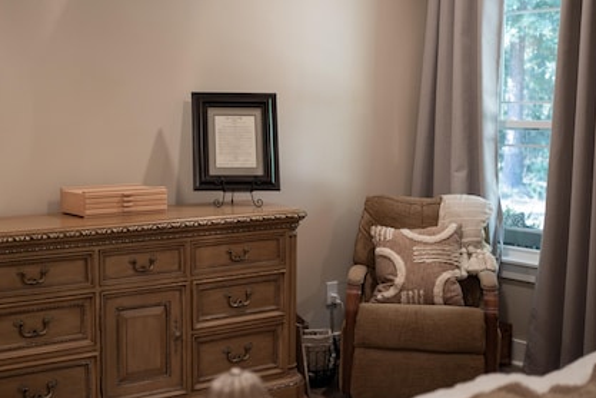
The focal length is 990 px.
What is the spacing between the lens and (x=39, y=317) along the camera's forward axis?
143 inches

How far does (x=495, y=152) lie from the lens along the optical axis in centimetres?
519

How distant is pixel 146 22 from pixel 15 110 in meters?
0.74

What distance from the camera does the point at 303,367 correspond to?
4539 millimetres

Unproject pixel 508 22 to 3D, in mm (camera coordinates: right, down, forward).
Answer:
(1100, -924, 5275)

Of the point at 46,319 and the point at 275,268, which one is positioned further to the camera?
the point at 275,268

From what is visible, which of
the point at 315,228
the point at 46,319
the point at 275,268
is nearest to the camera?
the point at 46,319

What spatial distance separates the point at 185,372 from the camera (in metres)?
4.05

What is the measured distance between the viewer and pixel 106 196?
3.99m

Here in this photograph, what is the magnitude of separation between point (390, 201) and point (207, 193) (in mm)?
907

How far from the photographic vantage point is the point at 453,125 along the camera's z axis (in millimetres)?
5194

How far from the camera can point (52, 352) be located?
3.66m

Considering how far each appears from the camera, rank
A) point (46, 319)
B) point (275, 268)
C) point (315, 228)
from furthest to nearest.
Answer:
1. point (315, 228)
2. point (275, 268)
3. point (46, 319)

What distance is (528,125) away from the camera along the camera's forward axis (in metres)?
5.17

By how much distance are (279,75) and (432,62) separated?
3.04 ft

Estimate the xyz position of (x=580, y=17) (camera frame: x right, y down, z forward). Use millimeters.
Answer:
(1311, -837, 4683)

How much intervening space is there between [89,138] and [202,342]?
101cm

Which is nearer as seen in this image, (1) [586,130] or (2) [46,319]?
(2) [46,319]

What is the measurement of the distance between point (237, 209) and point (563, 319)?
1647 millimetres

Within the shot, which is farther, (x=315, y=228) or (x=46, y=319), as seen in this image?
(x=315, y=228)

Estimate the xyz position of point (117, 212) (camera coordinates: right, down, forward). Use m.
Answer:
(-0.74, 0.06, 4.03)

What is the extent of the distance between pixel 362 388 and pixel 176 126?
1.45 m

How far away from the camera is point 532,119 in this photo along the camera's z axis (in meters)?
5.19
